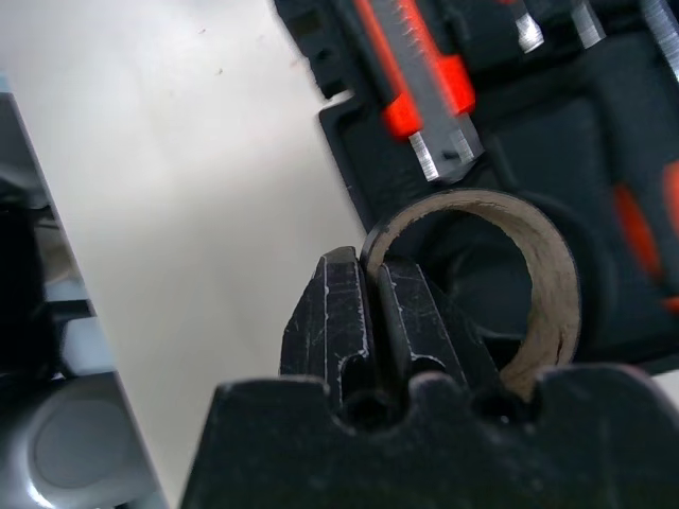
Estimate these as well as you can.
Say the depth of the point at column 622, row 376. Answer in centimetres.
about 6.4 centimetres
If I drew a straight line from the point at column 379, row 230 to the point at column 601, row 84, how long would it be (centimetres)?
about 9.2 centimetres
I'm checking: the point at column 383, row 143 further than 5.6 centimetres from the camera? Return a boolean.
true
